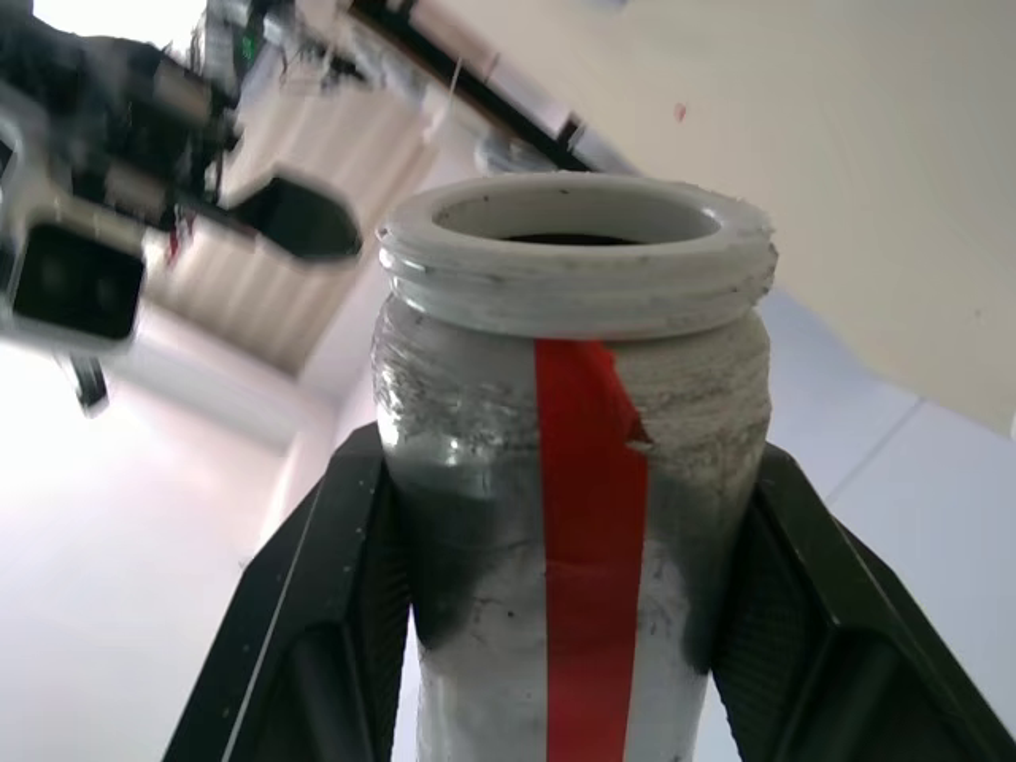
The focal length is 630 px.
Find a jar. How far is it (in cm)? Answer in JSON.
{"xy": [573, 342], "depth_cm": 5.8}
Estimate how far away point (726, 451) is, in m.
0.06
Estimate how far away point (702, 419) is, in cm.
6.0
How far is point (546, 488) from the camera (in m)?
0.06
